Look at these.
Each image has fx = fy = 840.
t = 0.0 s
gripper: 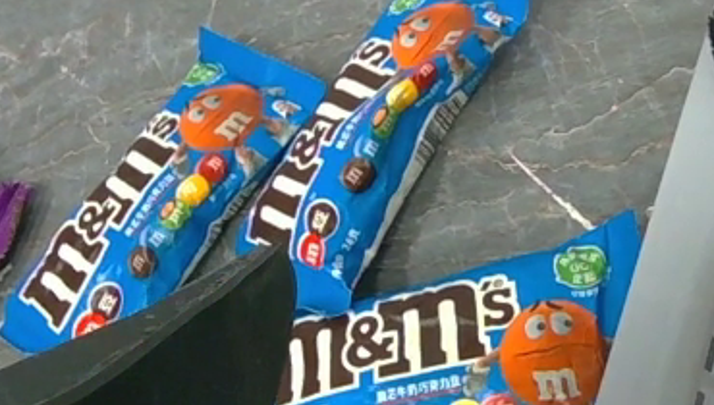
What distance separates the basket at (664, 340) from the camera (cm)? about 13.9 cm
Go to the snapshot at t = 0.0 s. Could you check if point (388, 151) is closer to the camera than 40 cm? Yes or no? yes
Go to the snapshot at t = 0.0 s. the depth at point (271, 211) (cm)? about 28.7 cm
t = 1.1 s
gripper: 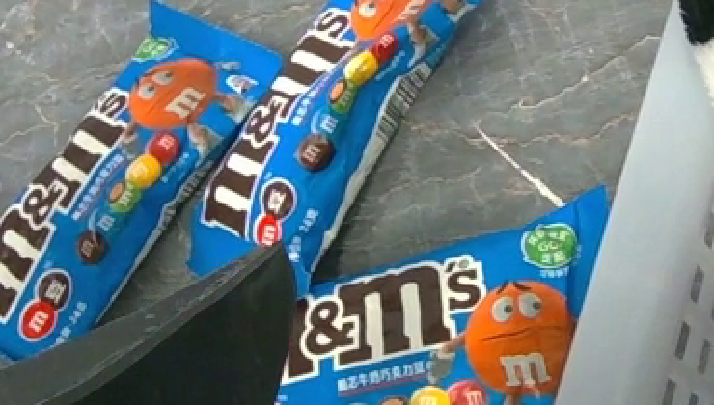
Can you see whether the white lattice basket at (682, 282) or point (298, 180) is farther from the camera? point (298, 180)
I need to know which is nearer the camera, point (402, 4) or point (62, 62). point (402, 4)
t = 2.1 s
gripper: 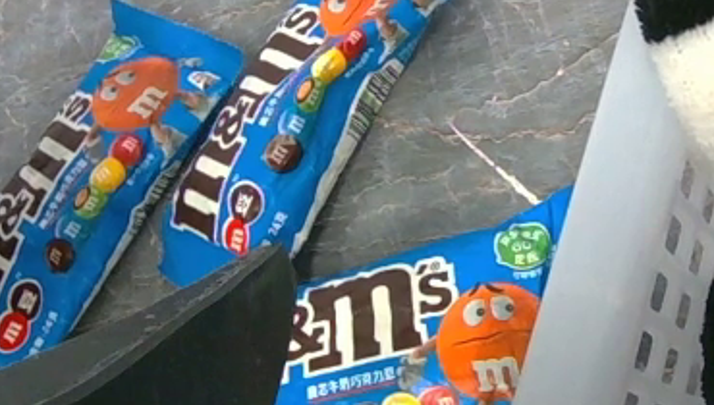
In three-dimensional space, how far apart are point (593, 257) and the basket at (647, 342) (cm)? about 2.2 cm
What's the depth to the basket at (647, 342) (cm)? about 13.8 cm
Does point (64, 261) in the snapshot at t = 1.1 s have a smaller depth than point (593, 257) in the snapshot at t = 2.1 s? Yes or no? no
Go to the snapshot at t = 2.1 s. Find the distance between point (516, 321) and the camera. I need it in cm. about 21.6 cm
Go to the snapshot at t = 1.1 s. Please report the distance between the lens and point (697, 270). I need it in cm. about 14.0 cm
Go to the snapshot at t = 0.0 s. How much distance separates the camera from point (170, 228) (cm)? about 30.2 cm
